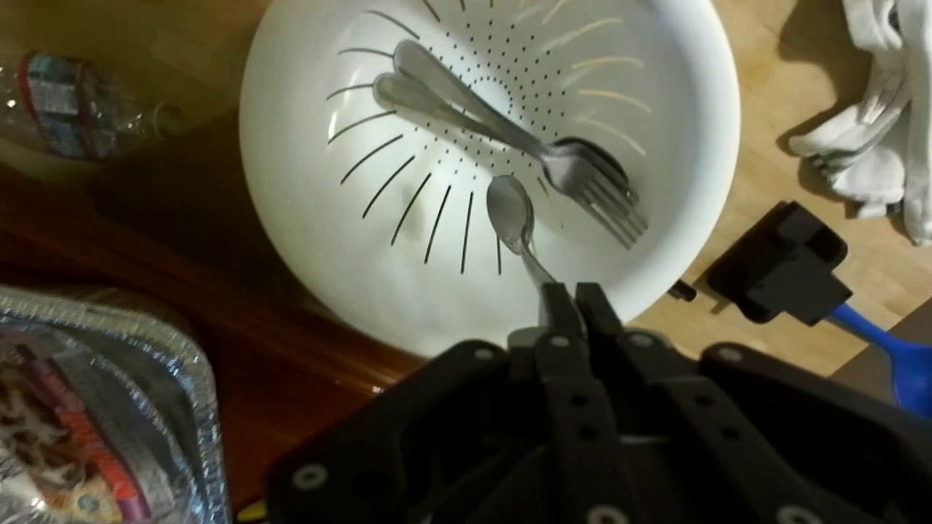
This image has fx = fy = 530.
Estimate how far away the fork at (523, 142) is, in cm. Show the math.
Actual span ≈ 20.0 cm
Opposite edges: (394, 61), (640, 215)
Apparent span = √((640 − 394)² + (215 − 61)²) = 290 px
Depth = focal length × actual span ÷ apparent span = 530 × 20.0 ÷ 290 = 36.6 cm
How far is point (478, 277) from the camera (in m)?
0.394
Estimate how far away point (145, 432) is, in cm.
33.3
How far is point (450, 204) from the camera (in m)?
0.430
